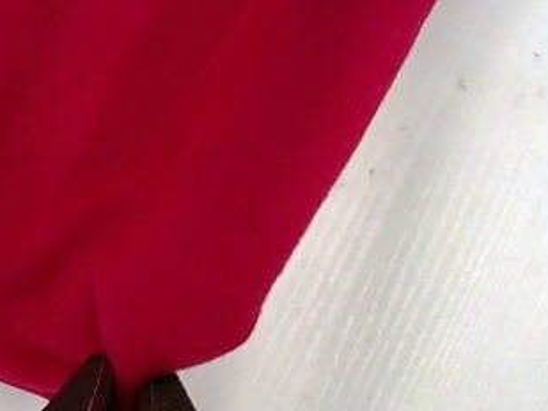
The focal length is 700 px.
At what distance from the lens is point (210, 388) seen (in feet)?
0.675

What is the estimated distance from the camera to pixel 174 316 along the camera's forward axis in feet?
0.450

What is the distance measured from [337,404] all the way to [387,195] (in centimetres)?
6.8

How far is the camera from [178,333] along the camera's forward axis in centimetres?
13.6

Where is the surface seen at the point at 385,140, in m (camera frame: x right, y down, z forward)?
(0.031, -0.018, 0.210)

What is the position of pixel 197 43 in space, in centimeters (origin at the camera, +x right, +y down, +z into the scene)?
(-1.6, -3.3, 14.8)

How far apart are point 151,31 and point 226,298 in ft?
0.188

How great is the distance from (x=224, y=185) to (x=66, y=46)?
1.74 inches

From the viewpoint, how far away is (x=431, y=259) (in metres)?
0.224

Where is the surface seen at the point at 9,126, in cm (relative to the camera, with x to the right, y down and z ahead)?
(-5.7, -1.8, 14.7)

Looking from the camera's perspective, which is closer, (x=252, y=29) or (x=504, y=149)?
(x=252, y=29)

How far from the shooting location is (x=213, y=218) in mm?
144

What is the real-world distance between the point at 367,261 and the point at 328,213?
21mm

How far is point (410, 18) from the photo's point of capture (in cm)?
14.8

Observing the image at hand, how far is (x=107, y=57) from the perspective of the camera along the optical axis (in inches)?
5.75

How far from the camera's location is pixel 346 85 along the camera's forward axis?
148mm

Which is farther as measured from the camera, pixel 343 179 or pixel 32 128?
pixel 343 179

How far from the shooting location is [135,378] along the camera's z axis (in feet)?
0.434

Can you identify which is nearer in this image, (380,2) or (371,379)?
(380,2)
